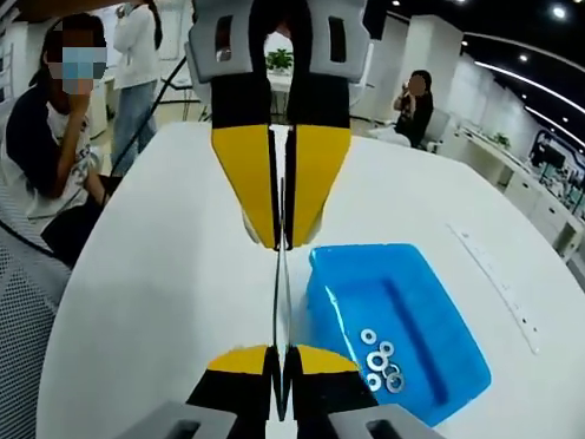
Is the spot at pixel [482, 318] in front of the spot at pixel [317, 356], as seen from the camera? Reply YES or NO.
NO

Camera-to-spot at pixel [333, 395] range? Measure in meters.
about 0.062 m

The spot at pixel [94, 288] is it farther from camera than the spot at pixel [385, 162]? Reply YES or NO.
NO

Is the spot at pixel [390, 51] out past 5 m from the camera? Reply YES or NO.
NO

